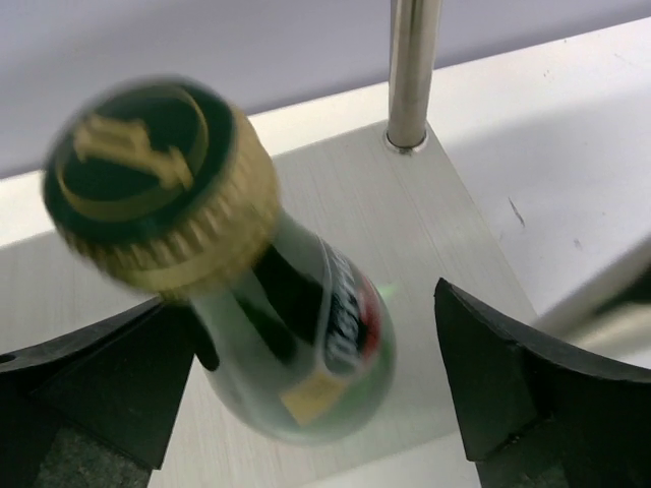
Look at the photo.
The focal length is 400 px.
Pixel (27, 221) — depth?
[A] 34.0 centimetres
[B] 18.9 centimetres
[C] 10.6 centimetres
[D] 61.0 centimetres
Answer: [A] 34.0 centimetres
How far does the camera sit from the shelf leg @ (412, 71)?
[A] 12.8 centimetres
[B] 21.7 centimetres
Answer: [B] 21.7 centimetres
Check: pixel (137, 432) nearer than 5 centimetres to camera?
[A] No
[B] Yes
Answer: [A] No
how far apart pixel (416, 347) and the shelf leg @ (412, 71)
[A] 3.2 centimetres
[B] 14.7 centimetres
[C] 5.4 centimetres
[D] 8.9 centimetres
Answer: [B] 14.7 centimetres
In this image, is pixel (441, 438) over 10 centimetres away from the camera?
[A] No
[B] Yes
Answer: [B] Yes
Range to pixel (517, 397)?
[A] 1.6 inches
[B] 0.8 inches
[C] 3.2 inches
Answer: [C] 3.2 inches
